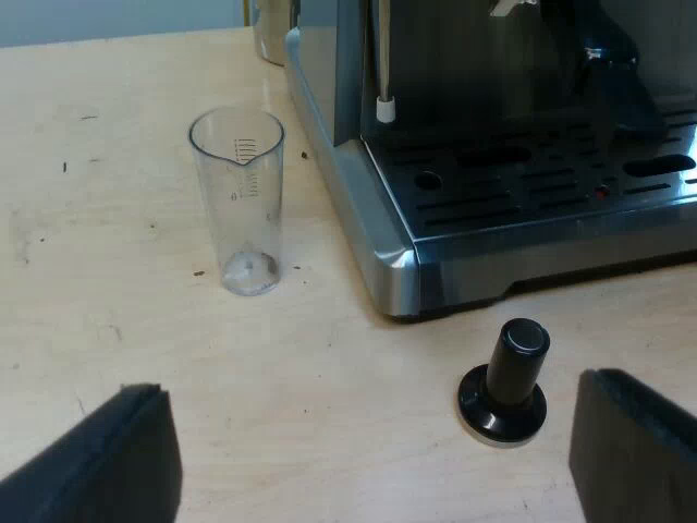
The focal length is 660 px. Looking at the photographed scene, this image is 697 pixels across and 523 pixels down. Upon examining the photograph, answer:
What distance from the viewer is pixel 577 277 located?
45.5 centimetres

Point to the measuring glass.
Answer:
[242,207]

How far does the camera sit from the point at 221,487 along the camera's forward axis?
33.8cm

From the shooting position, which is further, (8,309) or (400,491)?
(8,309)

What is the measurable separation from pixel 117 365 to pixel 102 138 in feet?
0.76

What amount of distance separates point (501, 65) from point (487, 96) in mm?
23

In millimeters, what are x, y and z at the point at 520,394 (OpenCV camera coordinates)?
(86, 62, 349)

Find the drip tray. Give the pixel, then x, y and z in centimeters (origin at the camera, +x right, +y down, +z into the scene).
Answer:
(545, 180), at (12.5, -6.5, 44.0)

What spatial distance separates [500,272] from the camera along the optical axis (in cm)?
40.7

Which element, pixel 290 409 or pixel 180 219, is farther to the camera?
pixel 180 219

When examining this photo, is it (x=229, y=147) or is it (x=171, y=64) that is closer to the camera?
(x=229, y=147)

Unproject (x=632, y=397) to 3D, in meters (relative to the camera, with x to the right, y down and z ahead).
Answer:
(0.042, 0.018, 0.101)

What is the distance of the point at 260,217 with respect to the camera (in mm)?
382

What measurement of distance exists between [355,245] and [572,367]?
155 millimetres

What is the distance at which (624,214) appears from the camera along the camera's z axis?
1.380 ft

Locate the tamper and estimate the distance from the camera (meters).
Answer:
(506, 381), 0.343 meters

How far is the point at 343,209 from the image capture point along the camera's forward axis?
1.477ft

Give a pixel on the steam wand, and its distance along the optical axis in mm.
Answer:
(382, 65), 418 mm

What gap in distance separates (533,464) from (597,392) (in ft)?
0.87

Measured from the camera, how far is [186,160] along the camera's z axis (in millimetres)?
524

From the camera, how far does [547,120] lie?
0.49 m
